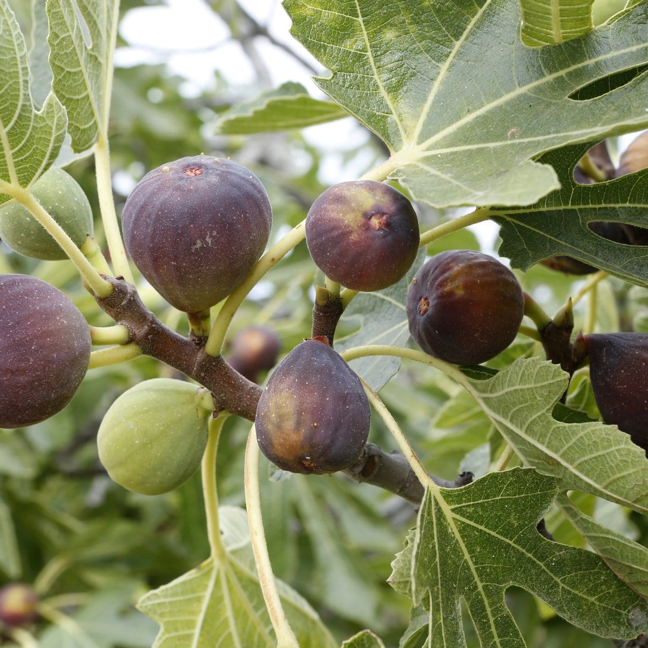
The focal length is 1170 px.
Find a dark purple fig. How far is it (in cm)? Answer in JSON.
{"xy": [197, 228], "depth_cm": 35.4}
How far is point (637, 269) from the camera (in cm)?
36.5
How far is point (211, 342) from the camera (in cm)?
38.1
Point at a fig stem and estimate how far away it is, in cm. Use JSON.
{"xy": [211, 490], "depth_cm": 43.1}
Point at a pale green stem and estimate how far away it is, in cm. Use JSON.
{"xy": [110, 210], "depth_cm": 40.4}
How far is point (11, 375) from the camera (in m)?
0.337
